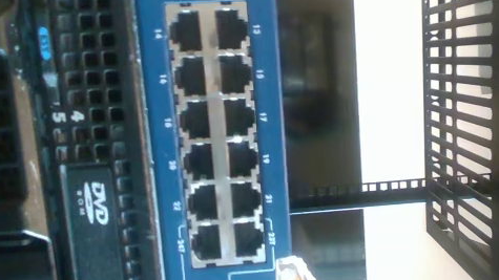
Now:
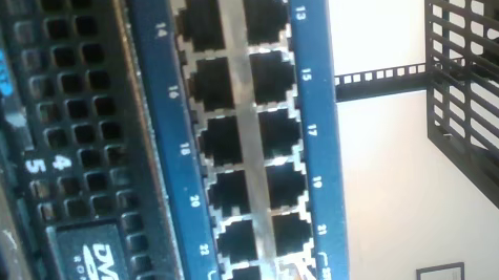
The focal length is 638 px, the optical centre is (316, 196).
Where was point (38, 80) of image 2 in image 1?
[69, 55]
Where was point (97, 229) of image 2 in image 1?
[96, 170]
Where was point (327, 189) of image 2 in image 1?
[273, 164]
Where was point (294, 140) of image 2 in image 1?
[249, 123]
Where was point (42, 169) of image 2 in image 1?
[63, 120]
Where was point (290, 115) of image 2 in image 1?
[247, 104]
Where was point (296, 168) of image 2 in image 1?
[250, 146]
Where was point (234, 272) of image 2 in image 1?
[199, 228]
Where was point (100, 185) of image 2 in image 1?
[102, 136]
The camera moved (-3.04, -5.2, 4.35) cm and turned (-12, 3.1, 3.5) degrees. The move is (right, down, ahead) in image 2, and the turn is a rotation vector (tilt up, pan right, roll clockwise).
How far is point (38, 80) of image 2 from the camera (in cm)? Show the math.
In image 1: (69, 55)
Lens distortion: small
With the camera's turn undone = (69, 55) rotated by (12, -3.1, -3.5) degrees = (-4, -81)
Parallax in y = -81 − 80 = -161 px
Pixels from centre = -81 − 196 = -277 px
Depth = (focal length × move down − pixels from centre × move ahead) / parallax = (638 × (-5.2) − (-277) × 4.35) / (-161) = (-3317.6 − (-1204.95)) / (-161) = -2112.65 / (-161) = 13.1 cm
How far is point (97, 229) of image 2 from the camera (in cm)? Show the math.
In image 1: (96, 170)
Lens distortion: small
With the camera's turn undone = (96, 170) rotated by (12, -3.1, -3.5) degrees = (44, 47)
Parallax in y = 47 − 229 = -182 px
Pixels from centre = 47 − 196 = -149 px
Depth = (focal length × move down − pixels from centre × move ahead) / parallax = (638 × (-5.2) − (-149) × 4.35) / (-182) = (-3317.6 − (-648.15)) / (-182) = -2669.45 / (-182) = 14.7 cm
